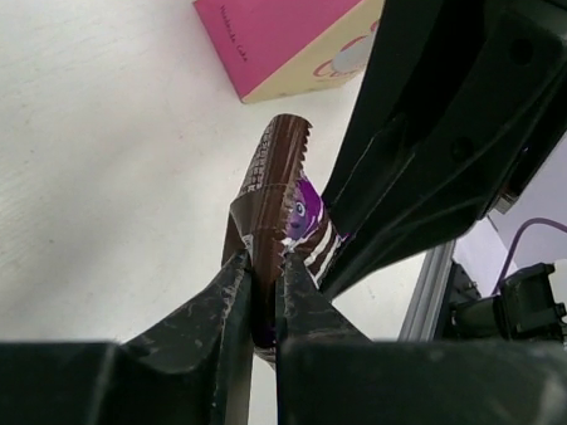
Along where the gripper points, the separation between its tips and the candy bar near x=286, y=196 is 0.6 cm.
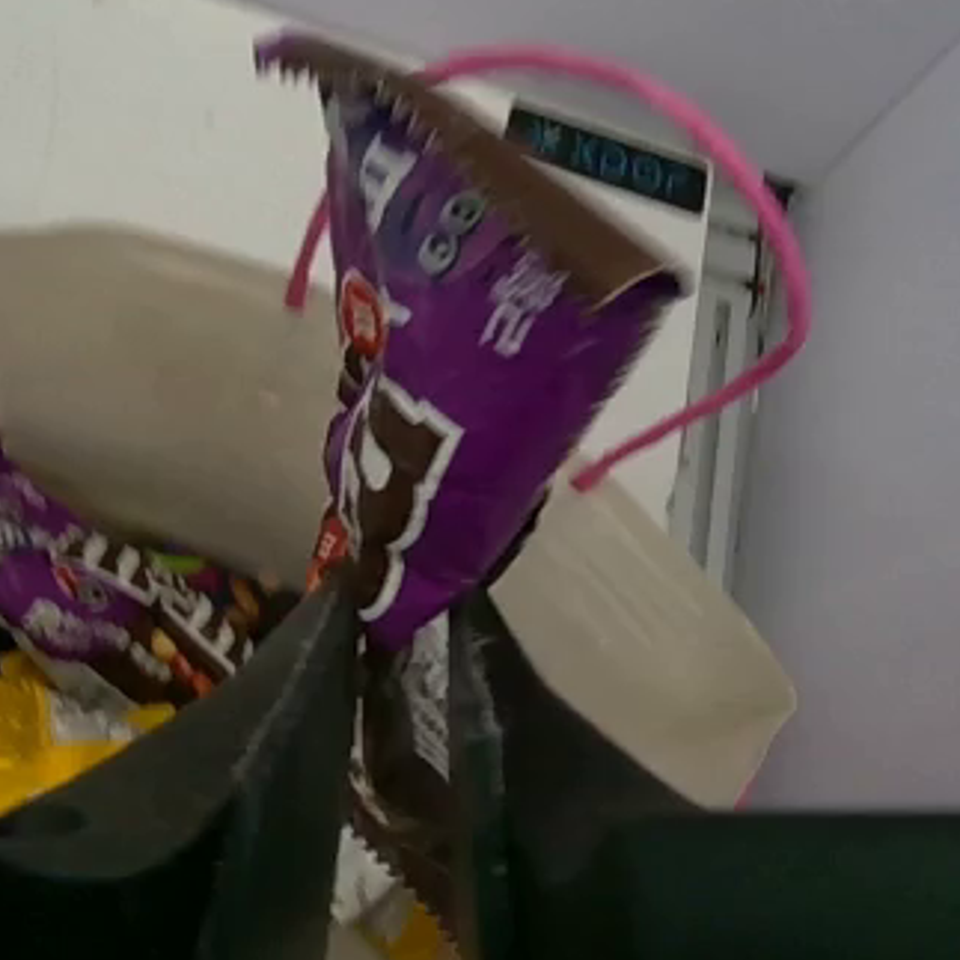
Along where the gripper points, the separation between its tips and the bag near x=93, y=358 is 11.4 cm.
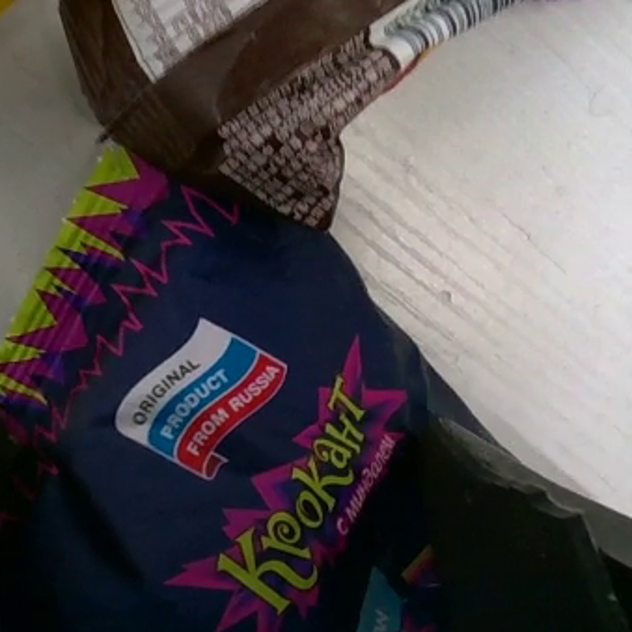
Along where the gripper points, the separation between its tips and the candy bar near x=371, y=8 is 2.4 cm.
